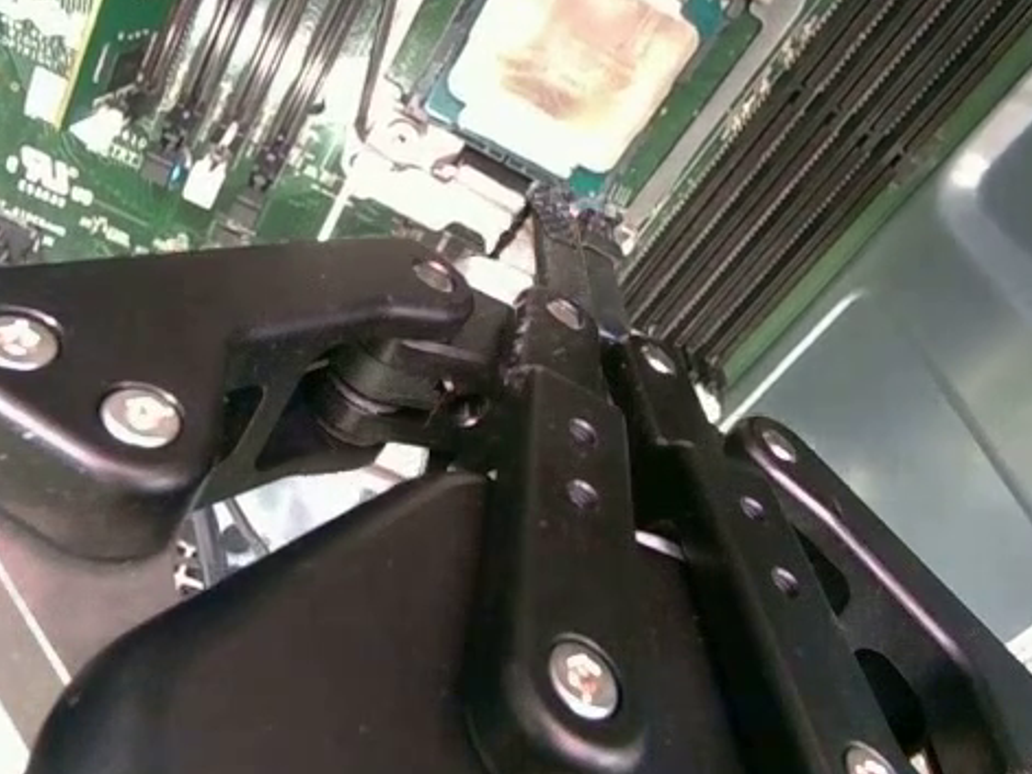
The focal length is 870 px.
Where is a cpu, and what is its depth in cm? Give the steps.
Pixel: (579, 40)
Edge pixels: (485, 0), (657, 106)
Size in the image = sqrt((657 - 485)^2 + (106 - 0)^2) = 202 px
Actual size ≈ 4.3 cm
Depth = focal length * actual size / size in the image = 870 * 4.3 / 202 = 18.5 cm
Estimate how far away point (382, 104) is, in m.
0.194
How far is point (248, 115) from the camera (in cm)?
19.5
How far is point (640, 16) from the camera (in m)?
0.178
